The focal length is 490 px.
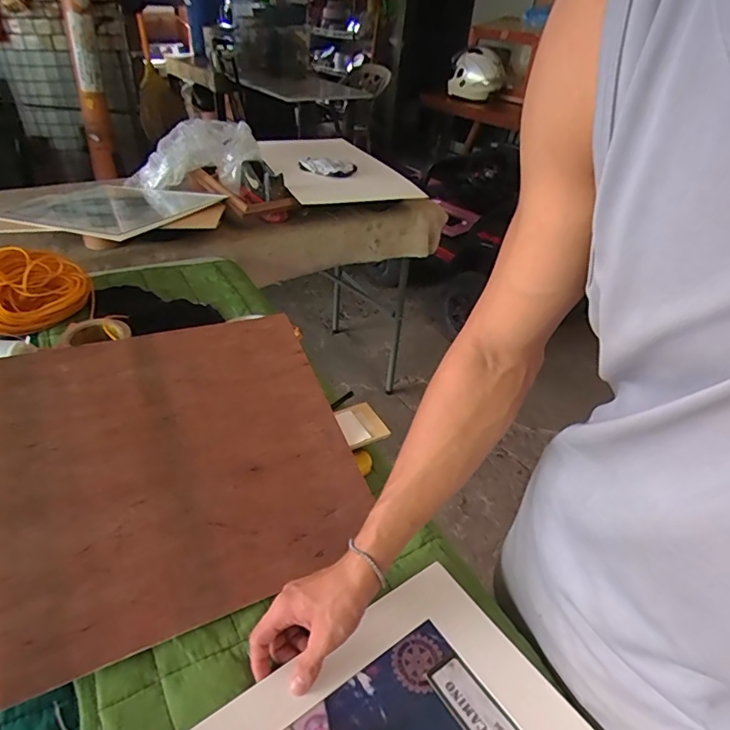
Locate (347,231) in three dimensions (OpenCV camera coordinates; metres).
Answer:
(-0.053, -0.367, 1.355)

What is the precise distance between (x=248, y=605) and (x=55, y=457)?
255 mm

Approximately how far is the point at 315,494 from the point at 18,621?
11.95 inches

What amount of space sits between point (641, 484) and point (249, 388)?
1.487ft

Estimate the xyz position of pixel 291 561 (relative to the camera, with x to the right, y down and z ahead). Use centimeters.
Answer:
(-8.0, 21.1, 50.9)

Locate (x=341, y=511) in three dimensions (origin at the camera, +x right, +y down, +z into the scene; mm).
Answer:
(-29, 173, 568)

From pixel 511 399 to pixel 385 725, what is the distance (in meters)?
0.30

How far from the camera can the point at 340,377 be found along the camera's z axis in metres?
2.00

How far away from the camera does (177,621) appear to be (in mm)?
447

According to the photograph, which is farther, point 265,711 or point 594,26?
point 265,711

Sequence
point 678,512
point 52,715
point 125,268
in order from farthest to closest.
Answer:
point 125,268
point 52,715
point 678,512

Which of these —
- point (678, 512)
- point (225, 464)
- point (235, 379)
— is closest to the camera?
point (678, 512)

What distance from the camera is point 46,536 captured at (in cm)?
44.9

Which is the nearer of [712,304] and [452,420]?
[712,304]

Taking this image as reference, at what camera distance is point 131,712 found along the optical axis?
1.291 feet

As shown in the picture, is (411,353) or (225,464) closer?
(225,464)

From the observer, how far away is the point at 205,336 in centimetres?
64.6

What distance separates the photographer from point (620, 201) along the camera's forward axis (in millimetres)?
223

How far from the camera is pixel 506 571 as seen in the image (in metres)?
0.54

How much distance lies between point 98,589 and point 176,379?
248mm

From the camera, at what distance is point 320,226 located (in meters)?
1.31

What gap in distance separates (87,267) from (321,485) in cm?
82.1

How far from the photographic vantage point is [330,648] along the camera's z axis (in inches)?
15.89
